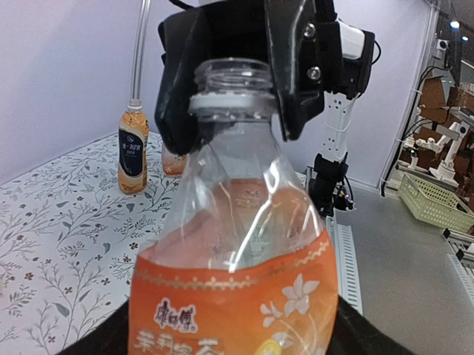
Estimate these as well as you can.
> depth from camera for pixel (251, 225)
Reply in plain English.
In this image, the depth of pixel (251, 225) is roughly 2.6 inches.
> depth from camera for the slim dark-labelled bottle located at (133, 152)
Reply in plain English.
In this image, the depth of the slim dark-labelled bottle located at (133, 152) is roughly 20.0 inches.
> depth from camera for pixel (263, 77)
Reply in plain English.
In this image, the depth of pixel (263, 77) is roughly 3.1 inches.
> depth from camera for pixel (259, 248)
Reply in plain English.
In this image, the depth of pixel (259, 248) is roughly 2.6 inches.
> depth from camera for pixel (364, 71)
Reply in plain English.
In this image, the depth of pixel (364, 71) is roughly 15.4 inches.
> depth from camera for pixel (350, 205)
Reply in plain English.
In this image, the depth of pixel (350, 205) is roughly 26.6 inches.
